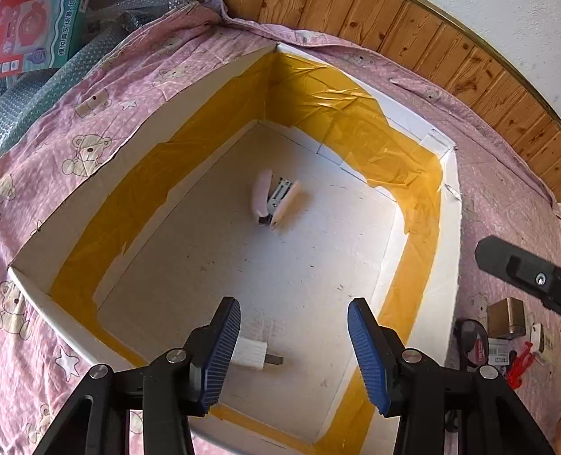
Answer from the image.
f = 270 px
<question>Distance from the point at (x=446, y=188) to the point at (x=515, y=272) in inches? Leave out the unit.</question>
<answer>4.6</answer>
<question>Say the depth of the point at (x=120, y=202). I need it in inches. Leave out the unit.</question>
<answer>6.6</answer>
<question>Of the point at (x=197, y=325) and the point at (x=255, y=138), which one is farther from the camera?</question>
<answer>point at (x=255, y=138)</answer>
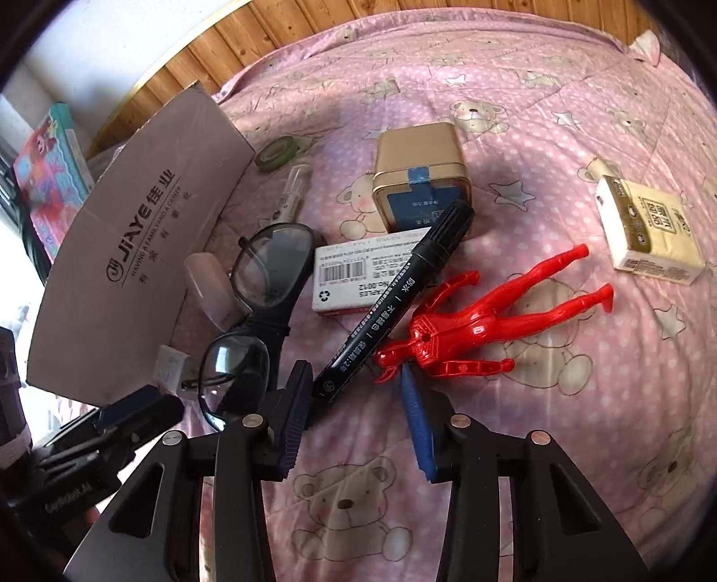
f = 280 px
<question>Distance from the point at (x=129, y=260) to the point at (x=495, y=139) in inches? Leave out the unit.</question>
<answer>12.2</answer>
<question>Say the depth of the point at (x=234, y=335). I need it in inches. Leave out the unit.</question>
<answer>5.3</answer>
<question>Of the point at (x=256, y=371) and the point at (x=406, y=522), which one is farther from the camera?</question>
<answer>point at (x=256, y=371)</answer>
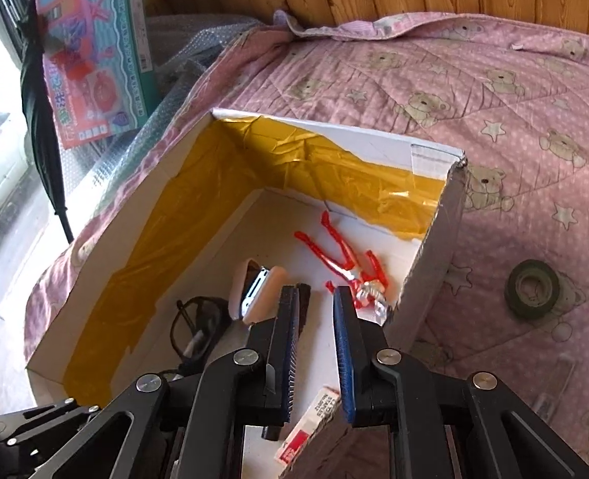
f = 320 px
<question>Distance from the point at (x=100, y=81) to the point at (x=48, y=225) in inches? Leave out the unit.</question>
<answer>13.3</answer>
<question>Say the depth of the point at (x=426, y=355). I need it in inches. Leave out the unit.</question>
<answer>8.3</answer>
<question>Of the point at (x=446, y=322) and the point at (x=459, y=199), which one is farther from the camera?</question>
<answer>point at (x=446, y=322)</answer>
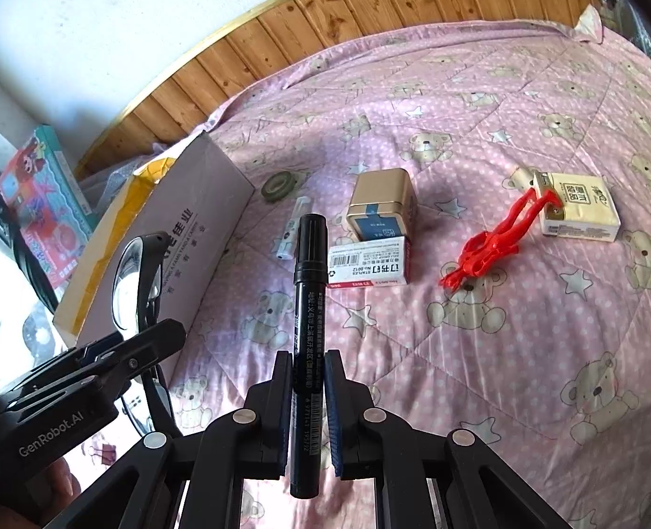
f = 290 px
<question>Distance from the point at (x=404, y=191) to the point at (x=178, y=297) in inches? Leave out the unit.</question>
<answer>10.1</answer>
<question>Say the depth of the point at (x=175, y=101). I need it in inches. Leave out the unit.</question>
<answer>24.4</answer>
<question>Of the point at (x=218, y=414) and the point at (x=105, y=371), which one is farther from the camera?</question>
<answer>point at (x=218, y=414)</answer>
